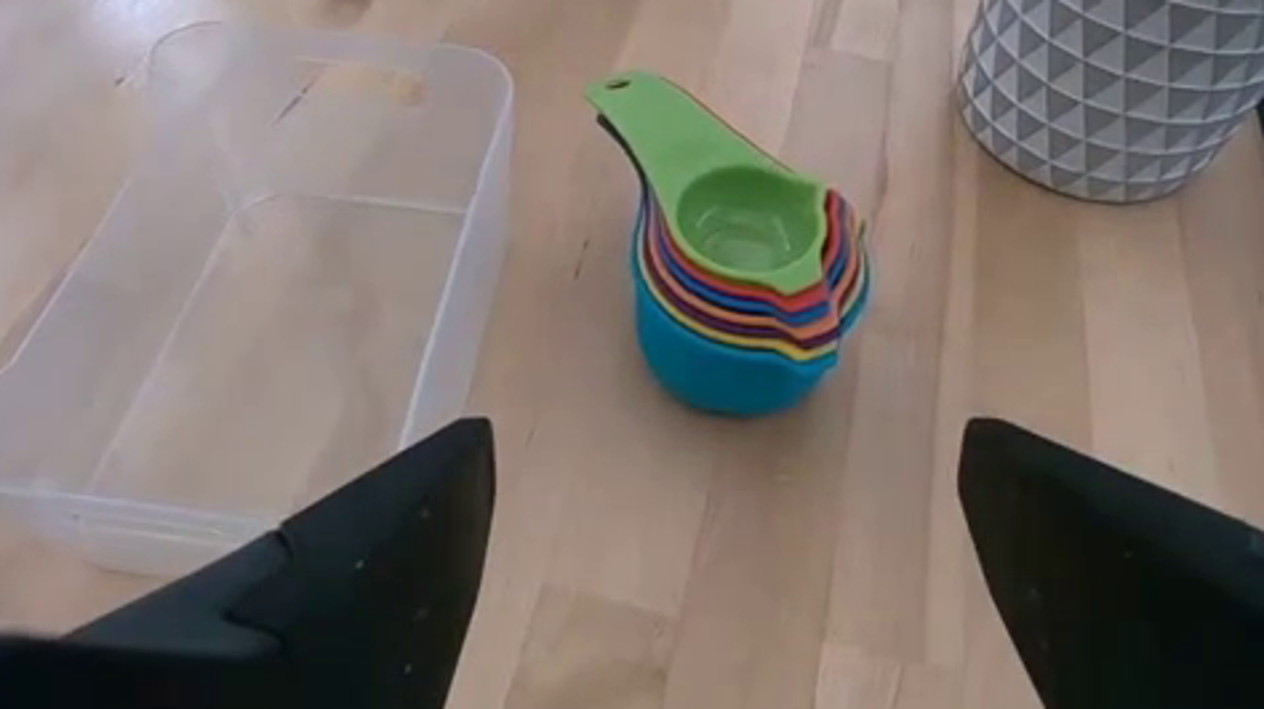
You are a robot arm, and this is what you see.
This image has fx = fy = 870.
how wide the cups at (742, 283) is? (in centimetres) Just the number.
7.9
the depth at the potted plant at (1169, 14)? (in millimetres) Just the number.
330
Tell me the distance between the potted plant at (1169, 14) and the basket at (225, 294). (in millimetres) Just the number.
393
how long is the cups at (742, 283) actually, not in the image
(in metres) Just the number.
0.114
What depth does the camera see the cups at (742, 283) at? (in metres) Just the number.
0.285
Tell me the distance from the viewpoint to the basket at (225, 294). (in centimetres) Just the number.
35.6
